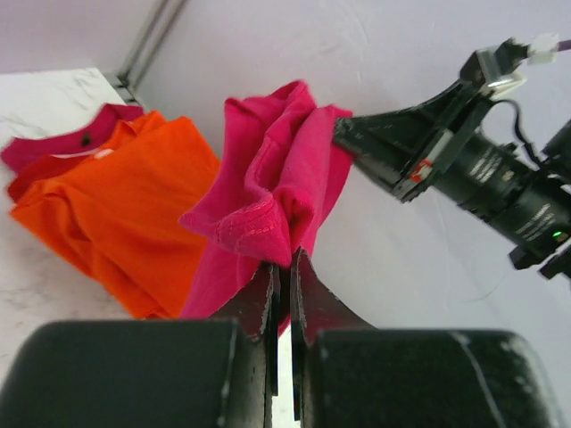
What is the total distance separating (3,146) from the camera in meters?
0.39

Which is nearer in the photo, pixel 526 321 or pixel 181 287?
pixel 181 287

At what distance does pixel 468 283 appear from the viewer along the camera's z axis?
49.0 cm

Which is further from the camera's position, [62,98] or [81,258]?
[62,98]

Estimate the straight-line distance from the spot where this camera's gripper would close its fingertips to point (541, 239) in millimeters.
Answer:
225

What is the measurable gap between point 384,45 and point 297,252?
375 mm

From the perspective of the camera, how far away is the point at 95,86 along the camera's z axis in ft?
1.70

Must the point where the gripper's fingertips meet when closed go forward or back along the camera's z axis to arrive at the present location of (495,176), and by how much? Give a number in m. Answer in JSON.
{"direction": "forward", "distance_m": 0.113}

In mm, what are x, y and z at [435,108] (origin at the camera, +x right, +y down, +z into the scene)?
(116, -86, 278)

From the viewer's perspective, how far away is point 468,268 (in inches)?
18.97

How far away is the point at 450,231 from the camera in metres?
0.47

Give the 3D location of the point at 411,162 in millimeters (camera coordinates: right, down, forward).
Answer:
(94, -41, 270)

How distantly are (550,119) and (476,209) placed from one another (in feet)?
0.60

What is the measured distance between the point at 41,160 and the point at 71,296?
5.86 inches

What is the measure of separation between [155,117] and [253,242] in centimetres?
41.5

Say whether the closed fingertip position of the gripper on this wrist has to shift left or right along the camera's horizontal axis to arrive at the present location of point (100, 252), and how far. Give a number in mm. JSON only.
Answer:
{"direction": "left", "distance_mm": 184}

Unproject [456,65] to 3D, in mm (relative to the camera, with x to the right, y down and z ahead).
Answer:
(188, -170, 393)

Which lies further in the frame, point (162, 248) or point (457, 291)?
point (457, 291)

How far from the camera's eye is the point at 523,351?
3.2 centimetres

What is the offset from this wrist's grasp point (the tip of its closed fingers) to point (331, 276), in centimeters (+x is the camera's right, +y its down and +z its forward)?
(7.1, 8.5, 44.0)

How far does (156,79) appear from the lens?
0.59 meters

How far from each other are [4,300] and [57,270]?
0.05 metres

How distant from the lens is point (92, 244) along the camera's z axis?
341 mm

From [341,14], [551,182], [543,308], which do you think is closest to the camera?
[551,182]

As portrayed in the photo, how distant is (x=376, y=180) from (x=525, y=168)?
11.2cm

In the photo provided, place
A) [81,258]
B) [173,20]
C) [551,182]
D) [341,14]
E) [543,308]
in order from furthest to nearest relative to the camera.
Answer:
1. [173,20]
2. [543,308]
3. [341,14]
4. [81,258]
5. [551,182]

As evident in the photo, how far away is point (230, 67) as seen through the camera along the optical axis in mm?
523
